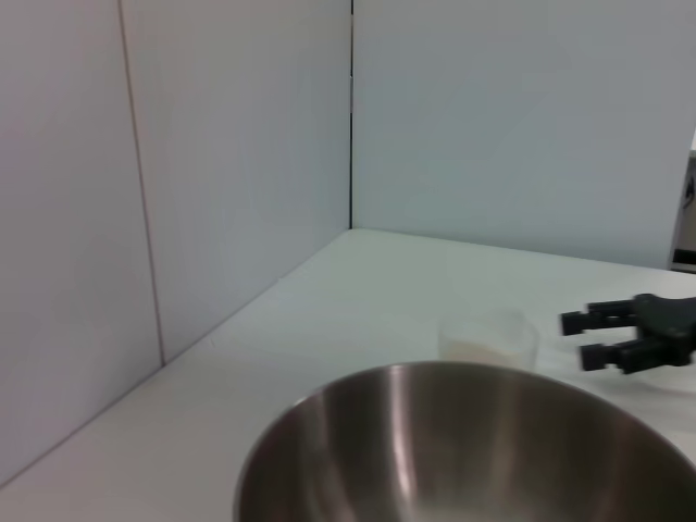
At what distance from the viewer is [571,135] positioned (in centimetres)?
76.8

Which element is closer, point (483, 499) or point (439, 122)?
point (483, 499)

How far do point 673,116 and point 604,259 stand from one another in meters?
0.18

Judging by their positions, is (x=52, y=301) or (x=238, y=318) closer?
(x=52, y=301)

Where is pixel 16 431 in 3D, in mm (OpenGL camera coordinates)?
(-216, -112, -447)

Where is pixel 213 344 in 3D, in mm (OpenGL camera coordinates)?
(-121, -77, -634)

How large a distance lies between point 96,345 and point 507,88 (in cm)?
53.9

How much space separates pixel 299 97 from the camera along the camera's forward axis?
705 mm

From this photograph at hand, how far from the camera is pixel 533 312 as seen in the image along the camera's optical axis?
2.294ft

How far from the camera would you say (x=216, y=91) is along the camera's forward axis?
1.884 ft

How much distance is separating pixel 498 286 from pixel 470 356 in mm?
178

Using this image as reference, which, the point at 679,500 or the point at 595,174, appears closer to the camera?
the point at 679,500

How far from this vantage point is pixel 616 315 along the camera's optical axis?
575 mm

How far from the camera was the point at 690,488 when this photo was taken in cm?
33.0

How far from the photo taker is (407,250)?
34.16 inches

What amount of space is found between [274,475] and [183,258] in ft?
0.89

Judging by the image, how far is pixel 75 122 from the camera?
1.474ft

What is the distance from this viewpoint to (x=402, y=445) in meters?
0.41

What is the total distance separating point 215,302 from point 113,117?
212 millimetres

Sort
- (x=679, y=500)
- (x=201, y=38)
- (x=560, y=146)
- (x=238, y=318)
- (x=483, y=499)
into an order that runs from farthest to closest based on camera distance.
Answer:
(x=560, y=146) > (x=238, y=318) > (x=201, y=38) > (x=483, y=499) > (x=679, y=500)

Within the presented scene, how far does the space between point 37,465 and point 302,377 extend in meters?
0.21

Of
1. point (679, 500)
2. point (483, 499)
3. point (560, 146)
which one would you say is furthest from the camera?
point (560, 146)

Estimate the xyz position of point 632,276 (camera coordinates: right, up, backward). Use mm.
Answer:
(341, -15, -782)
